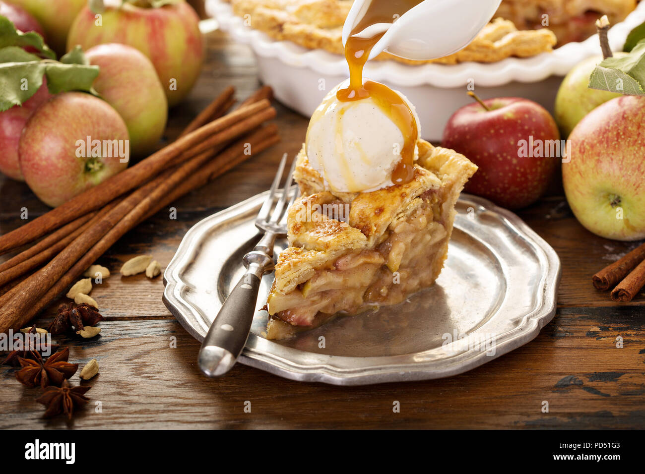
(1) How much length does the silver metal plate seen at (386, 336) have?
Solution: roughly 8.4 in
(2) Determine the physical width of the red apple seen at (505, 149).
Solution: roughly 2.9 in
(3) Estimate the distance between the camera and the slice of apple pie seen at (363, 242).
Solution: roughly 20.2 in
(4) Determine the physical width of the slice of apple pie seen at (363, 242).
Solution: roughly 4.0 in
(5) How wide should I open the fingers to get around the scoop of vanilla ice cream seen at (354, 144)?
Solution: roughly 2.5 in
